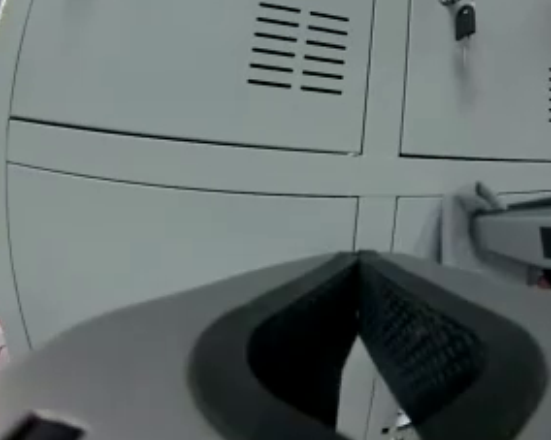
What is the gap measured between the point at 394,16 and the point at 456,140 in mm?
115

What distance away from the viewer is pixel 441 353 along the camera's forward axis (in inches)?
2.81

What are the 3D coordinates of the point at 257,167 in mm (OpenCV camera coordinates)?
(-13, -34, 198)

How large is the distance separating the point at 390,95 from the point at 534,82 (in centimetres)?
16.7

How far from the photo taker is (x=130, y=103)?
18.4cm

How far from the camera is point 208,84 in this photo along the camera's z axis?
18.1 centimetres

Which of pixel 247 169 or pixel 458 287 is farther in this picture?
pixel 247 169

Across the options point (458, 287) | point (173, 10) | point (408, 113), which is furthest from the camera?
point (408, 113)

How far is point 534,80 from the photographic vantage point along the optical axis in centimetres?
18.7

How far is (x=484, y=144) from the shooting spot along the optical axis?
0.663 feet

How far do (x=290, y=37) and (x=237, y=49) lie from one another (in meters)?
0.037

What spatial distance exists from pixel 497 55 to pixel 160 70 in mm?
279

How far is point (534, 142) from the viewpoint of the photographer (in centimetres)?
20.5

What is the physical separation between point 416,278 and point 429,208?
14.7cm

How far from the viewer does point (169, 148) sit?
193 millimetres

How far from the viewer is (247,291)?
0.094 meters

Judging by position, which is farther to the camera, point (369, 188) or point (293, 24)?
point (369, 188)

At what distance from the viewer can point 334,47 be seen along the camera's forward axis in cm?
17.6

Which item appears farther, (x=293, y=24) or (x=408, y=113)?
(x=408, y=113)

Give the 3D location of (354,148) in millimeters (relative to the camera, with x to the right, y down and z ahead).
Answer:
(54, -49, 197)

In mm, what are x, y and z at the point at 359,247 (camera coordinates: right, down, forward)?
(61, 22, 219)

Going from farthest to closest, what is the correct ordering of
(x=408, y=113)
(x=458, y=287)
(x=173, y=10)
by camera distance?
(x=408, y=113) → (x=173, y=10) → (x=458, y=287)

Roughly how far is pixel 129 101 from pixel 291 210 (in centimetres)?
13.2
